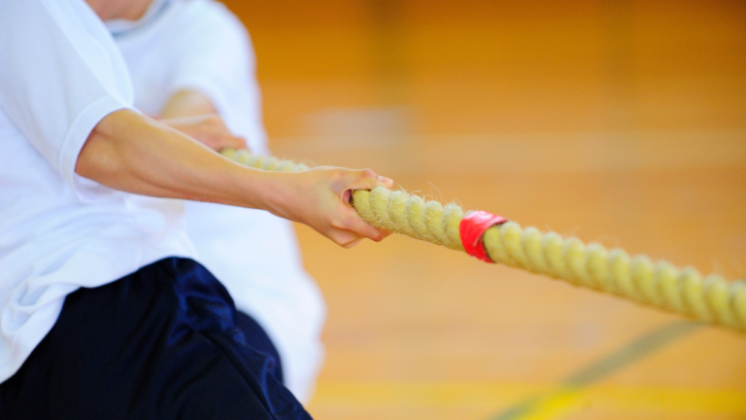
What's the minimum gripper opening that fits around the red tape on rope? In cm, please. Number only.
4
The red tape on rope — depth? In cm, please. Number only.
95
